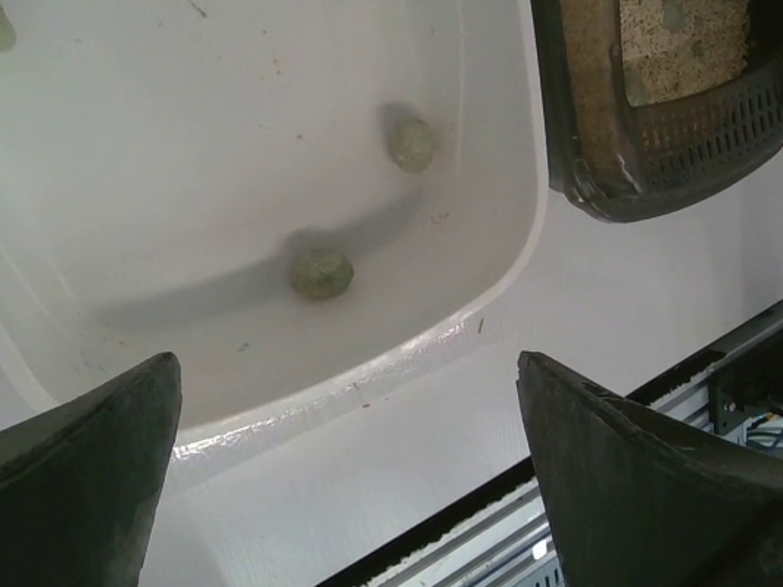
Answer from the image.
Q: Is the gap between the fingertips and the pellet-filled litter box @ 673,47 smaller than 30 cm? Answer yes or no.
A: no
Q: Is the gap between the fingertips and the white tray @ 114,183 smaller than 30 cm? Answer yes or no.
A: yes
